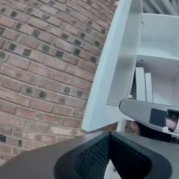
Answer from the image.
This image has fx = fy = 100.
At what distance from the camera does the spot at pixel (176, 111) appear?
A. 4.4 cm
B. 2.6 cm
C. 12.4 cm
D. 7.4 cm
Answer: D
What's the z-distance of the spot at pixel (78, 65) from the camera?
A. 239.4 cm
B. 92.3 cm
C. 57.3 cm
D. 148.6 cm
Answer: C
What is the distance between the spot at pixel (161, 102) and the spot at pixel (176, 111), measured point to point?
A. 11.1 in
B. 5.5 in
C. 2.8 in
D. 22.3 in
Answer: D
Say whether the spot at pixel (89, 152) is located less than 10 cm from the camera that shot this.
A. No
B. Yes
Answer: B
